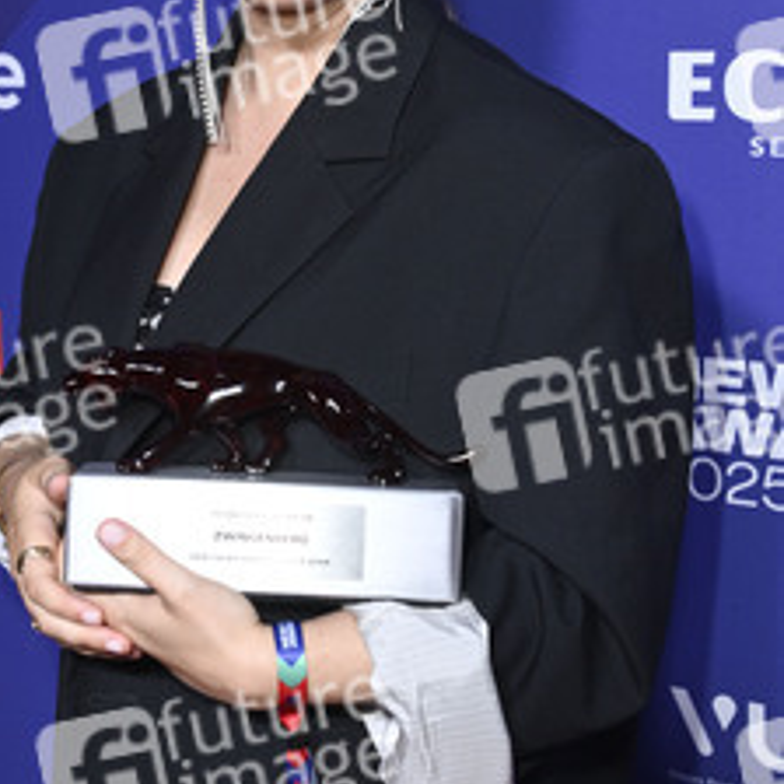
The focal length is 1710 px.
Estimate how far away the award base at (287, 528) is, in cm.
90.7
